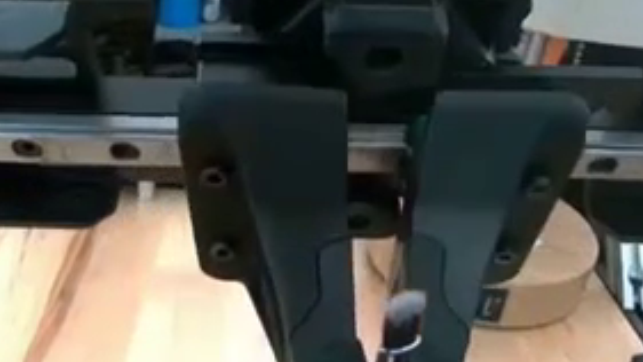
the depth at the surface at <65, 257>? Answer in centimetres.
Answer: Roughly 43.0 cm.
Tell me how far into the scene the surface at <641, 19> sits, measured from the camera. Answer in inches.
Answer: Roughly 13.1 in.
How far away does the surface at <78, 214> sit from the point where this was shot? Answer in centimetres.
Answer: Roughly 17.0 cm.
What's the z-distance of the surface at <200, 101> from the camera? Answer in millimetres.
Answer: Roughly 128 mm.
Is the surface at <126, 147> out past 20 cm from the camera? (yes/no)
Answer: No.
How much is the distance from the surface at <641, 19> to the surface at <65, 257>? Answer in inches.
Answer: Roughly 12.9 in.
